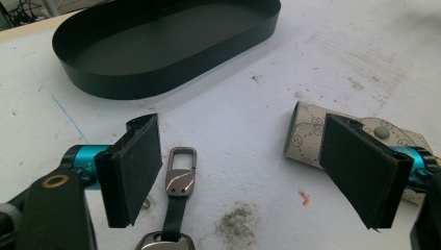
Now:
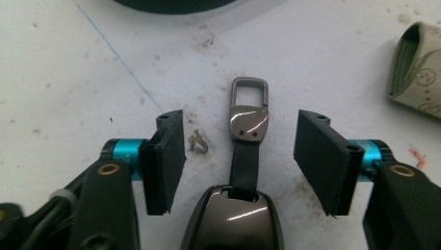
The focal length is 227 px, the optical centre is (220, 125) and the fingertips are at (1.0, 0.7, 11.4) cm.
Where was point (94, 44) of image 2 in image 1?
[63, 126]
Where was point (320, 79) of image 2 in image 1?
[237, 144]
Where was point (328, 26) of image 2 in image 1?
[245, 103]
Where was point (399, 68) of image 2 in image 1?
[290, 132]
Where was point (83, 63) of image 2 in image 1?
[53, 142]
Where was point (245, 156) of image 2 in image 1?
[174, 208]
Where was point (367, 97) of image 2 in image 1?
[271, 155]
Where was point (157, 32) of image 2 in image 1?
[115, 114]
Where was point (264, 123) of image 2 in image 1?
[191, 182]
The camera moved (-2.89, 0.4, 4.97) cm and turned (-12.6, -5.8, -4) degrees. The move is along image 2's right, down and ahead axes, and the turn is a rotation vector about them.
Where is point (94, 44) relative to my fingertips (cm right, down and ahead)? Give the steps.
Same point in image 1: (63, 126)
Lens distortion: small
Without the rotation = (63, 126) rotated by (12.6, 5.8, 4) degrees = (93, 67)
Disparity in y = 67 - 44 = 23 px
Pixels from centre = 67 - 125 = -58 px
Depth = (focal length × move down - pixels from centre × move ahead) / disparity = (227 × 0.4 - (-58) × 4.97) / 23 = (90.8 - (-288.26)) / 23 = 379.06 / 23 = 16.5 cm
Right of the camera = (x - centre x) × depth / focal length = (94 - 220) × 16.5 / 227 = -9.2 cm
Down from the camera = (y - centre y) × depth / focal length = (44 - 125) × 16.5 / 227 = -5.9 cm
Offset = (right, down, depth) - fingertips = (-9.2, -5.9, 16.5) - (1.0, 0.7, 11.4) = (-10.2, -6.6, 5.1) cm
Between the fingers? no
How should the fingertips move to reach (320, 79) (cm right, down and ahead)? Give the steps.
Same point in image 1: (237, 144)
Lens distortion: small
Without the rotation = (237, 144) rotated by (12.6, 5.8, 4) degrees = (261, 96)
Disparity in x = 261 - 320 = -59 px
Pixels from centre = 261 - 220 = 41 px
Depth = (focal length × move right - pixels from centre × move ahead) / disparity = (227 × (-2.89) - 41 × 4.97) / (-59) = (-656.03 - 203.77) / (-59) = -859.8 / (-59) = 14.6 cm
Right of the camera = (x - centre x) × depth / focal length = (320 - 220) × 14.6 / 227 = 6.4 cm
Down from the camera = (y - centre y) × depth / focal length = (79 - 125) × 14.6 / 227 = -3.0 cm
Offset = (right, down, depth) - fingertips = (6.4, -3.0, 14.6) - (1.0, 0.7, 11.4) = (5.4, -3.7, 3.2) cm
Between the fingers? no
